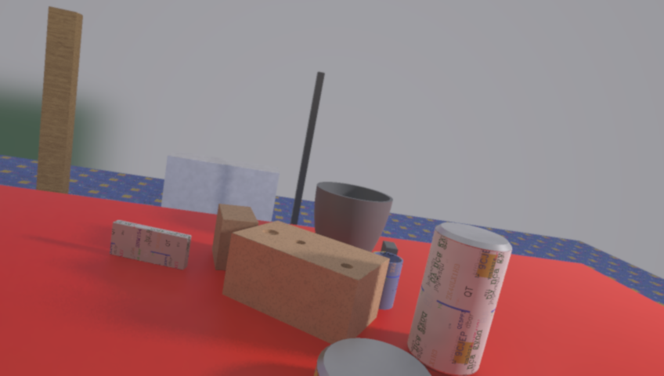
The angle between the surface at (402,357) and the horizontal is 0 deg.
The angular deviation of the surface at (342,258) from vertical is 90 deg.
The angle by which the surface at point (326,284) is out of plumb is 0 deg.
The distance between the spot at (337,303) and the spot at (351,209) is 21.9 centimeters.
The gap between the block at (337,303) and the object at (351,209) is 11.2 centimeters.
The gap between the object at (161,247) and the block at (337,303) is 6.5 centimeters.
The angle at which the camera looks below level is 10 deg.
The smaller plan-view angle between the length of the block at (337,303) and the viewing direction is 65 deg.
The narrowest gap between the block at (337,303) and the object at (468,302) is 4.2 centimeters.
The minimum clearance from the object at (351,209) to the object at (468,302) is 18.5 centimeters.
